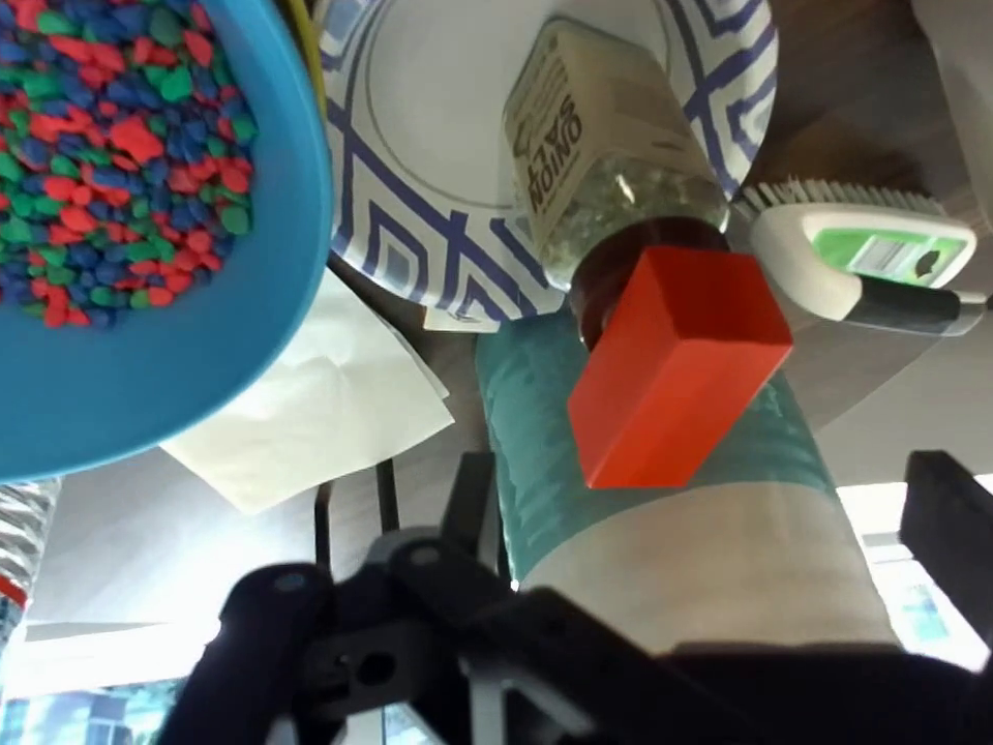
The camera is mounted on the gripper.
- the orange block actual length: 7cm
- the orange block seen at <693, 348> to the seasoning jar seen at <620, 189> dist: 6cm
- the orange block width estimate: 4cm
